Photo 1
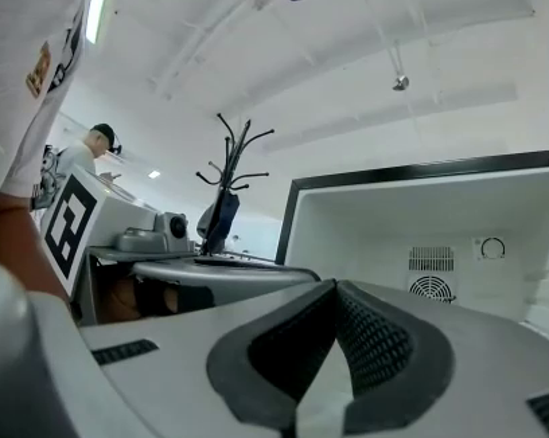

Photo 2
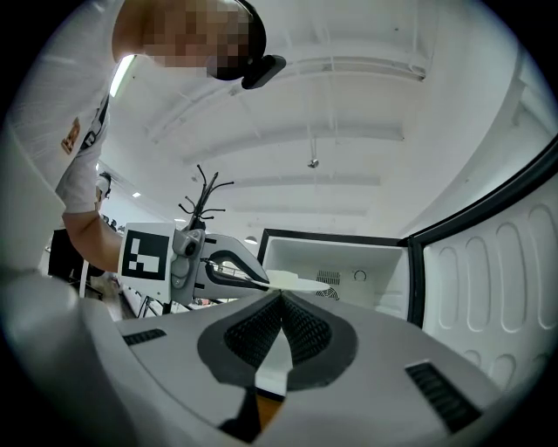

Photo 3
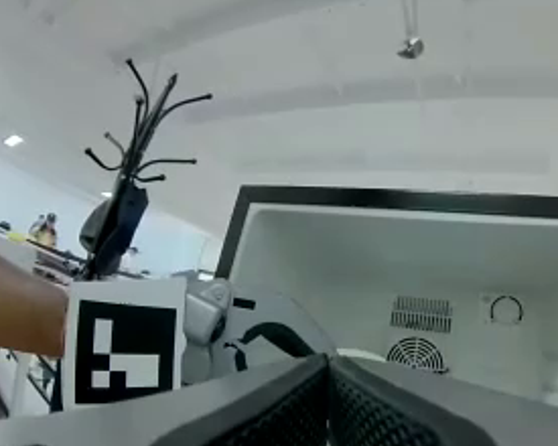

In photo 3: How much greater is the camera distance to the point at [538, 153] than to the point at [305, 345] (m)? About 3.15 m
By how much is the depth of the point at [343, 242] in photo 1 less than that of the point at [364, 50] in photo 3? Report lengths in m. 2.58 m
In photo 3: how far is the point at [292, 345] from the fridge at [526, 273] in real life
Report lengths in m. About 0.31 m
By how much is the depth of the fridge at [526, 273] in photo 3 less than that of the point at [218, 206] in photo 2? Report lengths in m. 5.56 m
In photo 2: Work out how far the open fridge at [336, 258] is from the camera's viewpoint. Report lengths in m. About 0.44 m
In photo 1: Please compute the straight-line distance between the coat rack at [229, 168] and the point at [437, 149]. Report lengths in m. About 4.23 m
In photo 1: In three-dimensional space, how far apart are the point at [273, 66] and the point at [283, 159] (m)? About 2.81 m
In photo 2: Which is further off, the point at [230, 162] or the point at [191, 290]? The point at [230, 162]
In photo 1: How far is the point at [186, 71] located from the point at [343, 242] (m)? About 4.51 m
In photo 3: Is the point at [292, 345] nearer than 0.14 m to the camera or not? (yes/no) No
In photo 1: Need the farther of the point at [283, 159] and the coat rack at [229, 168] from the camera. The point at [283, 159]
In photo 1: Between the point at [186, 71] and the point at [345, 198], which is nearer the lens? The point at [345, 198]
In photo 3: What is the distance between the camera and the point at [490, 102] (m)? About 3.04 m
